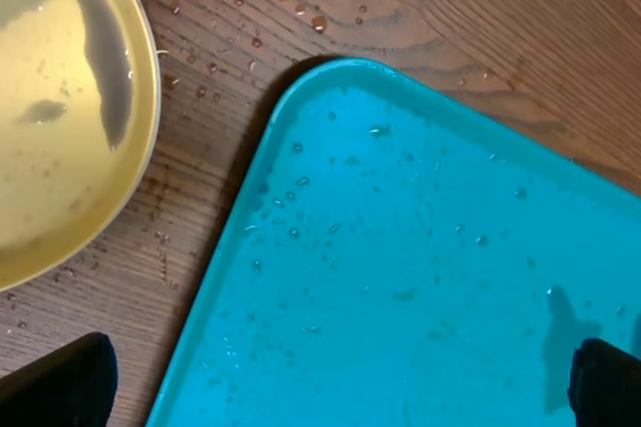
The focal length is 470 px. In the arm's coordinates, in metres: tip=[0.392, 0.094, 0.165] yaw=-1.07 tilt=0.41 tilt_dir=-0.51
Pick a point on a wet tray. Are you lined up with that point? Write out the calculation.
Wet tray: at (430, 255)
Going straight down, the gripper lands at: (230, 181)
Offset right in the image ≈ 0.125 m
Offset up in the image ≈ -0.057 m
Image right, in the arm's axes = (cos(yaw), sin(yaw)) = (cos(-1.07), sin(-1.07)) = (0.480, -0.877)
Image up, in the arm's axes = (-sin(yaw), cos(yaw)) = (0.877, 0.480)
Move = offset right × image right + offset up × image up = 0.125 × (0.480, -0.877) + (-0.057) × (0.877, 0.480) = (0.010, -0.137) m
Goal = tip + move = (0.392, 0.094) + (0.010, -0.137) = (0.402, -0.043) m
Distance to move = √(0.010² + (-0.137)²) = 0.137 m
Lined up (within 0.02 m)? 0.137 ≥ 0.02, so no
